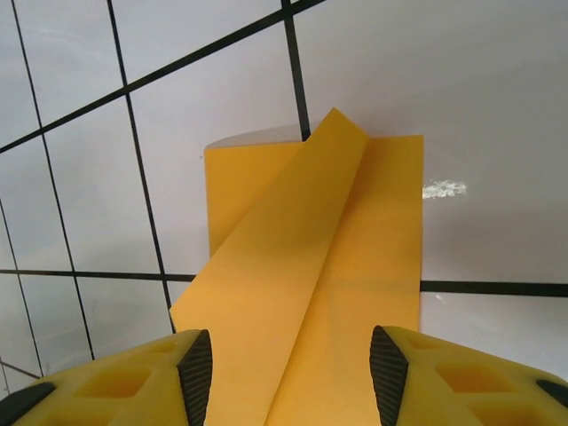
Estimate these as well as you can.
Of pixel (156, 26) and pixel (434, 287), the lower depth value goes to pixel (434, 287).
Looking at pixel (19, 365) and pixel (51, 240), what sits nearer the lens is pixel (51, 240).
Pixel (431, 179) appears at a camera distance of 11 cm.
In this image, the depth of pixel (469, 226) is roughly 10 cm.
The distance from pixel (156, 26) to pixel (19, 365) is 35 cm.
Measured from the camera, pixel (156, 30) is 16 cm away.
